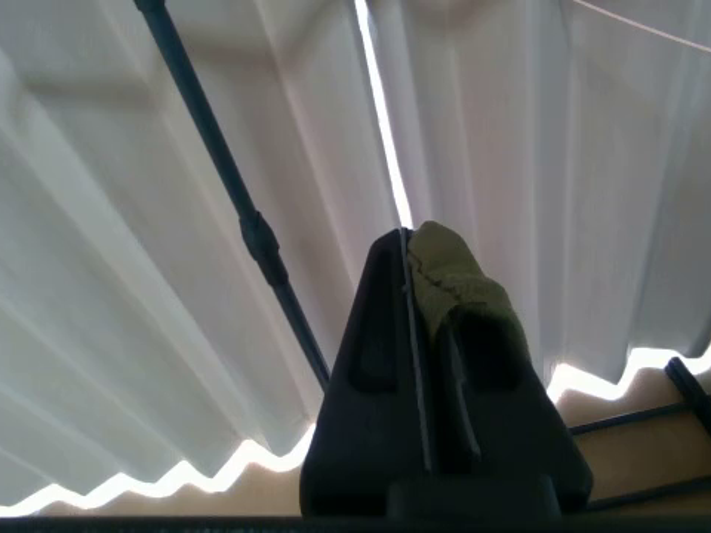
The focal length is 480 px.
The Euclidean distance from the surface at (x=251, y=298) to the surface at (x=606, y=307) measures seventy-one centimetres.
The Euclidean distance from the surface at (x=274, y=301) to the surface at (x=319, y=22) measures forty-nine centimetres.
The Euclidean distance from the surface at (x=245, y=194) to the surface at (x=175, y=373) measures sixty-six centimetres.
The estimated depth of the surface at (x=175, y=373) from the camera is one hundred two centimetres.
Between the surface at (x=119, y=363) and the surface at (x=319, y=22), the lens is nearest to the surface at (x=319, y=22).
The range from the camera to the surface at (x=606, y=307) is ninety-six centimetres.
